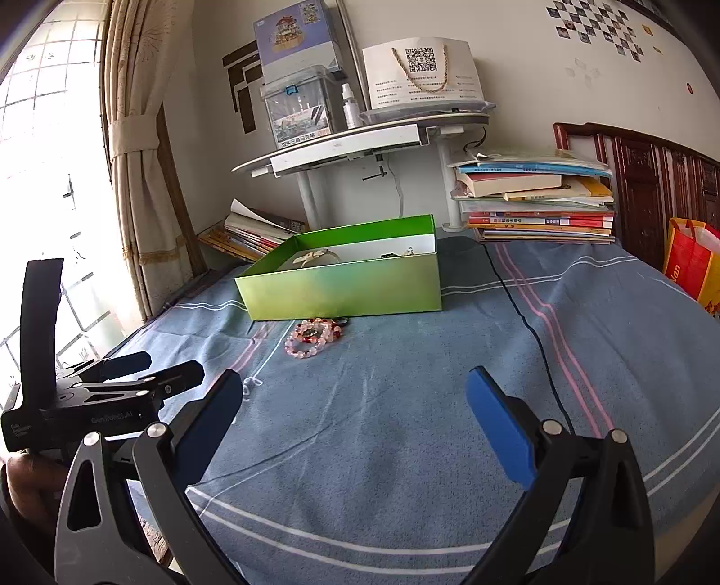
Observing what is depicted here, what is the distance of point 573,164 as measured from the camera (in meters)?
0.315

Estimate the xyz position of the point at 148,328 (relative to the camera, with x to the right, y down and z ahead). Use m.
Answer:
(-0.445, 0.076, 0.469)

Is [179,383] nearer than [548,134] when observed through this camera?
Yes

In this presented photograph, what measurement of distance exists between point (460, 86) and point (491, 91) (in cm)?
15.5

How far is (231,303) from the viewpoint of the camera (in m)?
0.459

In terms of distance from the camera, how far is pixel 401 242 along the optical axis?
0.487m

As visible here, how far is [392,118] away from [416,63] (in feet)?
0.591

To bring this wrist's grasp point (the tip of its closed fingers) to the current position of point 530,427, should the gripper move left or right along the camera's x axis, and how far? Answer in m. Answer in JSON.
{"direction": "right", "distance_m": 0.051}

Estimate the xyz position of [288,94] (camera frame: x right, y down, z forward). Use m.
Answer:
(-0.143, -0.419, 0.463)

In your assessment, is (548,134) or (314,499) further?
(548,134)

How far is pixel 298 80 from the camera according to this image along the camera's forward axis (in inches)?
17.36

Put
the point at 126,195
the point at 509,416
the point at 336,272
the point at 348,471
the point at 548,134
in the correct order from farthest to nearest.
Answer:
the point at 548,134, the point at 126,195, the point at 336,272, the point at 348,471, the point at 509,416

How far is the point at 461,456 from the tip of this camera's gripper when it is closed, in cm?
10.4

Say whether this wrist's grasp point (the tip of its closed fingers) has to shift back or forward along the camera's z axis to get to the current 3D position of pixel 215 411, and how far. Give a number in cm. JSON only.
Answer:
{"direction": "back", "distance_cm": 4.7}

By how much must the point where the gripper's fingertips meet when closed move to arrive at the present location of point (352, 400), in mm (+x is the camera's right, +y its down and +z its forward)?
(-4, 56, 96)

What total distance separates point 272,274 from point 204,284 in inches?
15.69

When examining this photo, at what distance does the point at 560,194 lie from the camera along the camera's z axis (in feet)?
1.154

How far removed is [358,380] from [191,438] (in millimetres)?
194

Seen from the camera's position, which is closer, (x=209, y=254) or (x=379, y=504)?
(x=379, y=504)

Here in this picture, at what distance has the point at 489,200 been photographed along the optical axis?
40.8cm

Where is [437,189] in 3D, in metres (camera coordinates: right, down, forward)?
(0.204, -0.258, 0.637)

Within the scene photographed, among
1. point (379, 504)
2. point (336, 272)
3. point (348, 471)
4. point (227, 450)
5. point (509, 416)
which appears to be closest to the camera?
point (509, 416)

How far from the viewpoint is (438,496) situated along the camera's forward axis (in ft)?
0.431

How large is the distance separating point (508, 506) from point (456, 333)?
18.7 centimetres

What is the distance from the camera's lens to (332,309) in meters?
0.352

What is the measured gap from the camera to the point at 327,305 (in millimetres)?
350

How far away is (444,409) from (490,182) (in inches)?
14.11
